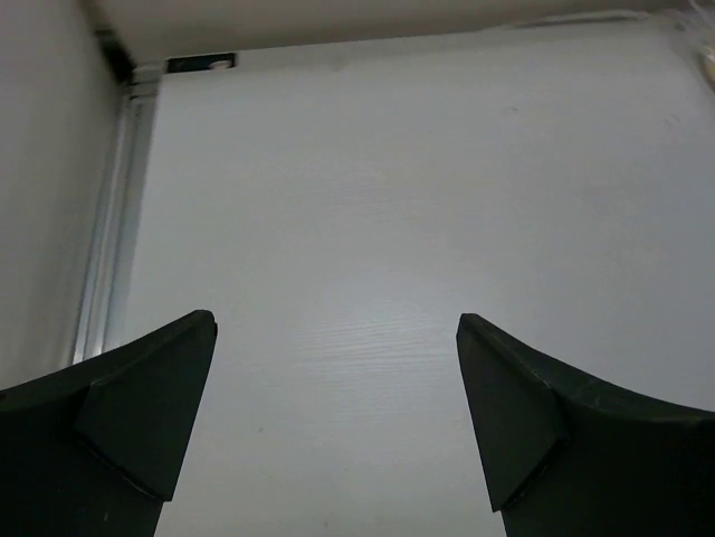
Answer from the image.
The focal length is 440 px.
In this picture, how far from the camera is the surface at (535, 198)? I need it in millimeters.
around 540 mm
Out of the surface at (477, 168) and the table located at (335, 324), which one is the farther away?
the surface at (477, 168)
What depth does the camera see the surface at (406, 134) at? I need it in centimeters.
around 58.9 cm
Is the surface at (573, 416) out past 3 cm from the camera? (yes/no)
yes
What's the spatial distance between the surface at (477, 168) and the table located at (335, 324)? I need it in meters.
around 0.276 m
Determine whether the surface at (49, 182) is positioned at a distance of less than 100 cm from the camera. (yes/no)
yes
